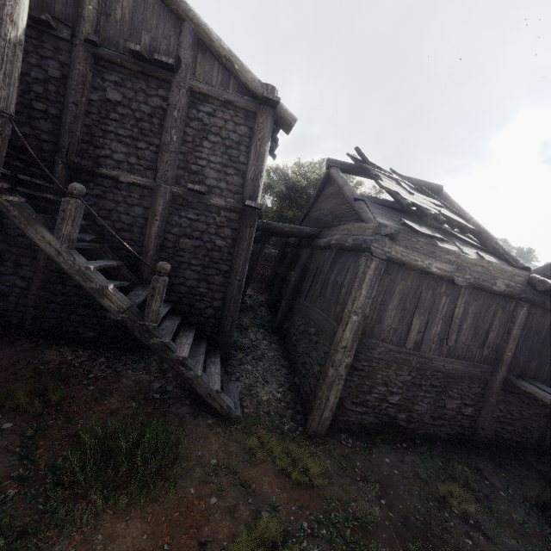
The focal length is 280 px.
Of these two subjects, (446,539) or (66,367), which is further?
(66,367)

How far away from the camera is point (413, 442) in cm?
745

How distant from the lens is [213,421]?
6340mm

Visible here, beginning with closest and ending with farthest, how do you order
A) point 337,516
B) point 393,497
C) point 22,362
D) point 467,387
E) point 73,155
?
point 337,516 < point 393,497 < point 22,362 < point 73,155 < point 467,387

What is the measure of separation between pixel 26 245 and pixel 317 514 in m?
8.98

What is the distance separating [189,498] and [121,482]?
111 centimetres

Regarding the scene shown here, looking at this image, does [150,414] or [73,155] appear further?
[73,155]

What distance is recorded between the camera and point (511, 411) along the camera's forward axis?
324 inches

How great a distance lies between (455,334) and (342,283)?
130 inches

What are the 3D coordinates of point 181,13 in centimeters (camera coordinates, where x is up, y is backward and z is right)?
(684, -719, -246)

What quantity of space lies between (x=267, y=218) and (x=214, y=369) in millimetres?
13403

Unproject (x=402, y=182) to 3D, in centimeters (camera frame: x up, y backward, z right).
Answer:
(330, -973, 449)

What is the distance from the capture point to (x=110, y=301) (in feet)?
18.6

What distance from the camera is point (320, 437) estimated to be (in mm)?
6715

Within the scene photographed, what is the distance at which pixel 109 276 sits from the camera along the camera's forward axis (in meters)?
7.61

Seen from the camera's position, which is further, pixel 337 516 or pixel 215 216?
pixel 215 216

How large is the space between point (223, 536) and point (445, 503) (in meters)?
4.83

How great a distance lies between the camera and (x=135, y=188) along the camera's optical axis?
24.6ft

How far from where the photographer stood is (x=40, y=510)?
3.79 meters

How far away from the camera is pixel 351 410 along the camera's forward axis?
717cm

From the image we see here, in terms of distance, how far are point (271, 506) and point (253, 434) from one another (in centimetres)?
162

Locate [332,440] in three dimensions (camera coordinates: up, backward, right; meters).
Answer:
(-4.04, -6.75, 1.40)

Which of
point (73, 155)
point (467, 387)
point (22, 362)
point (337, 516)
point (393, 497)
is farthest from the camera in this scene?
point (467, 387)
